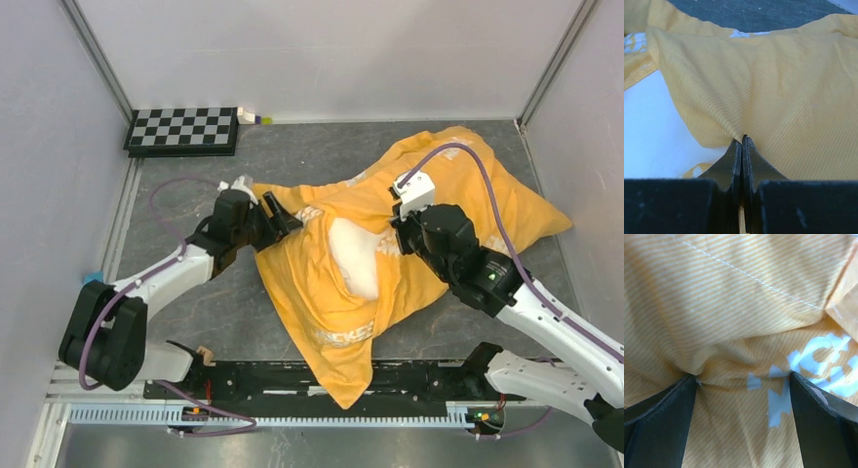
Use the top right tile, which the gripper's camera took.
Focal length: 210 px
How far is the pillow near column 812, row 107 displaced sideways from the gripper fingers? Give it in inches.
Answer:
3 right
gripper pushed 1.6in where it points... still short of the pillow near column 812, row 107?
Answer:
yes
